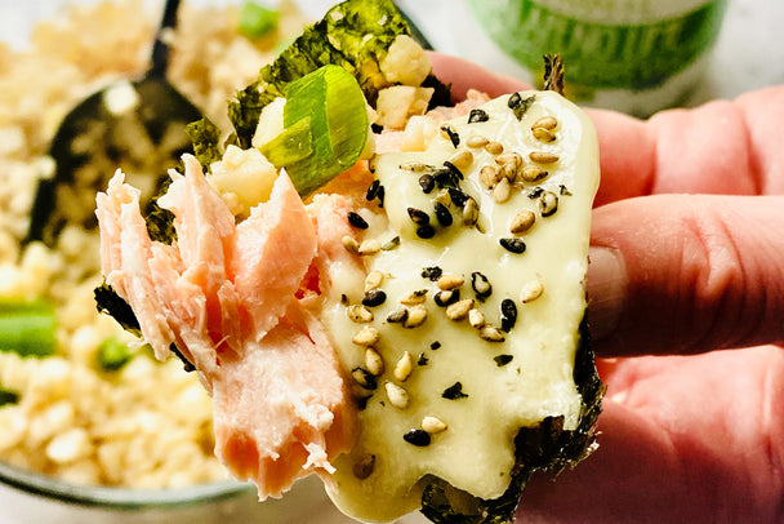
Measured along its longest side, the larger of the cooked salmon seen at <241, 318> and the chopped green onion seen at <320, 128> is the cooked salmon.
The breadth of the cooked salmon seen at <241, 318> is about 0.03 m.
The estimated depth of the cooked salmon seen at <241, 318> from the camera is 0.19 m.
